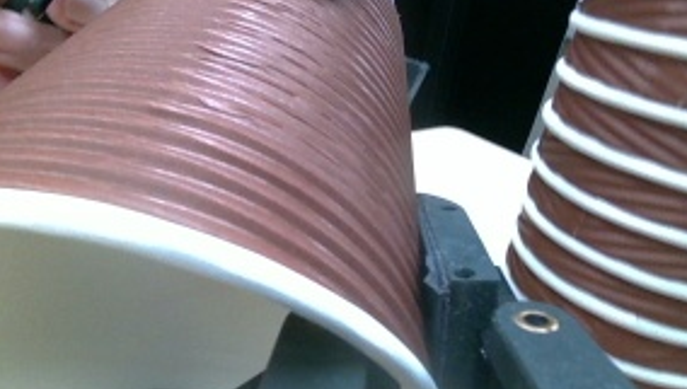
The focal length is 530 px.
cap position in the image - Not in frame.
the held cup @ x=180, y=119 camera depth - 6.8 cm.
